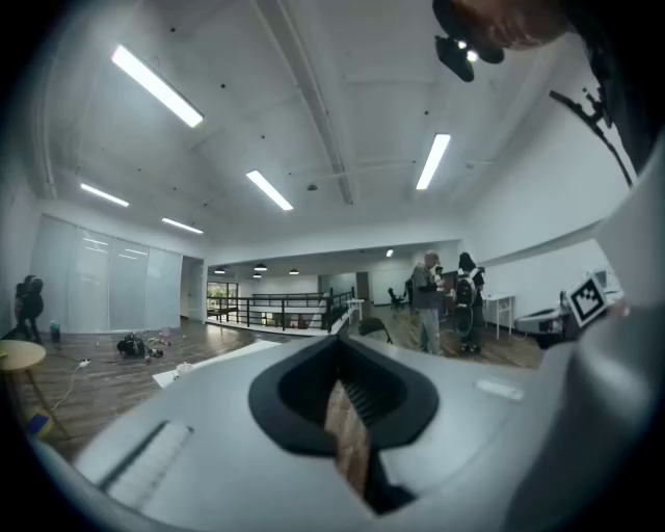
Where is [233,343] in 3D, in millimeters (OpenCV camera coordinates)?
(-2085, 1663, 2724)

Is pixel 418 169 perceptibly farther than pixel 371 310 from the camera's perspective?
No

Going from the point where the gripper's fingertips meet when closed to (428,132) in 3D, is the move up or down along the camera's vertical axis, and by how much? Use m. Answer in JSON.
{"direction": "up", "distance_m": 2.016}

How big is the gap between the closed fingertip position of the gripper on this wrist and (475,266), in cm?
267.8

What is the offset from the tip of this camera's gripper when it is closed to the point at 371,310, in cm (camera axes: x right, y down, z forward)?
(121.5, 149.8, 488.1)

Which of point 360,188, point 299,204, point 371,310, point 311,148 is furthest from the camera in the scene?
point 371,310

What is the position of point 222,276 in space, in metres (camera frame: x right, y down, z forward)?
(-4.042, 0.501, 5.021)

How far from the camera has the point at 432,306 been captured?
184.0 centimetres

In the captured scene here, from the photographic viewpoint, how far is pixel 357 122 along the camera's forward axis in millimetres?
1726

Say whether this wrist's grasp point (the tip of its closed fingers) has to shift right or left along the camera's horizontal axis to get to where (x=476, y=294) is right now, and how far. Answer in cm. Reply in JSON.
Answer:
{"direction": "right", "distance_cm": 194.0}

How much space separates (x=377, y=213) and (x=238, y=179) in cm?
318.0

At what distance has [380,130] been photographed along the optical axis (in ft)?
6.037

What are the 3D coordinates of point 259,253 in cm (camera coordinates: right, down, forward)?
(-203.7, -27.6, 403.7)

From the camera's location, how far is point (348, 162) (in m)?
2.410

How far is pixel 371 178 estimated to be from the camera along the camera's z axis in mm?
2896

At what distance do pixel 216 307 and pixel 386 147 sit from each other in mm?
6484

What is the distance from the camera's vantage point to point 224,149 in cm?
203.0

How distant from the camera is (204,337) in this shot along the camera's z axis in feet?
9.233

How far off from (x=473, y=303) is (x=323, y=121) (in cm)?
317.9

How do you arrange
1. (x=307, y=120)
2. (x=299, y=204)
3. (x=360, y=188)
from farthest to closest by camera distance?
(x=299, y=204) → (x=360, y=188) → (x=307, y=120)

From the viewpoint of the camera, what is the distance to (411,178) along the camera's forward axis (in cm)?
282.0

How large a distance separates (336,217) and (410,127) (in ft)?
7.874

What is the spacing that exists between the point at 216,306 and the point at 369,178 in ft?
19.760

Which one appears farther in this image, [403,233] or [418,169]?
[403,233]

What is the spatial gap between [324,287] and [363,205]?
299.2 centimetres

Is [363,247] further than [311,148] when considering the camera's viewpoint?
Yes

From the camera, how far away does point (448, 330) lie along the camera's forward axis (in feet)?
9.319
